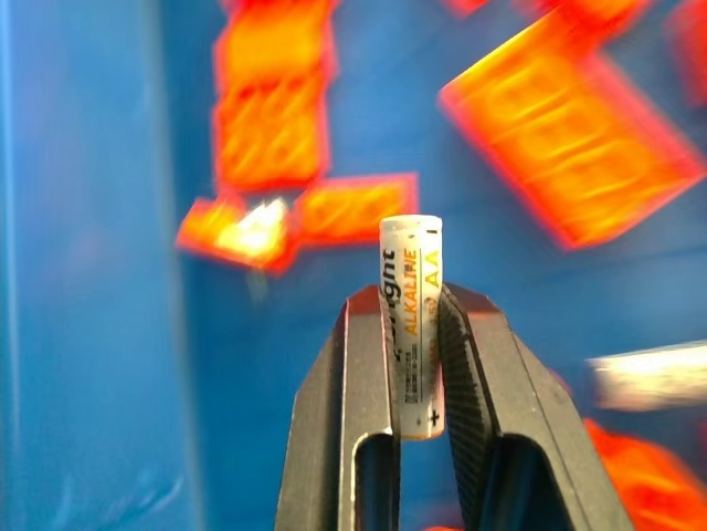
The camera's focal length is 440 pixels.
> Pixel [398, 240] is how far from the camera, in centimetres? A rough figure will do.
Around 9 centimetres.
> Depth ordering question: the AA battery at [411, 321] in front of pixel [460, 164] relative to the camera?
Yes.
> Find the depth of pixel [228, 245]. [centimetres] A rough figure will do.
It's about 15 centimetres away.
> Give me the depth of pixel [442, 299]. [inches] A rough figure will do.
4 inches.
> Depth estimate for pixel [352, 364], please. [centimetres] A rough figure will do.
Maybe 7 centimetres.
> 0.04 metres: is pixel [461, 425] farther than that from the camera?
Yes.
